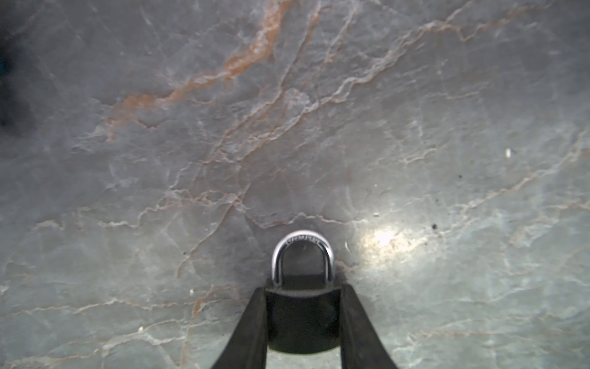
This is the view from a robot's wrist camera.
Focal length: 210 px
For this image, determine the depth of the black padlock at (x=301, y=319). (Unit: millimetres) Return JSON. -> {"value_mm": 84}
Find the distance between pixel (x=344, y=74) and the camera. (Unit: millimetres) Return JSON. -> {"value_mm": 81}
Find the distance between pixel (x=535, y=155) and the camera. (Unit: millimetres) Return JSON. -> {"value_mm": 85}
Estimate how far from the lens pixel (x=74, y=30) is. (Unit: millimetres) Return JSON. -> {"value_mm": 80}
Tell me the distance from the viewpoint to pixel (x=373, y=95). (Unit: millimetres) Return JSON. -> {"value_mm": 82}
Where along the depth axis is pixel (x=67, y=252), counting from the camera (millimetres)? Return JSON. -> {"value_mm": 96}
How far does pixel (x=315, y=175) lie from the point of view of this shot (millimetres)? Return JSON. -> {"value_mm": 88}
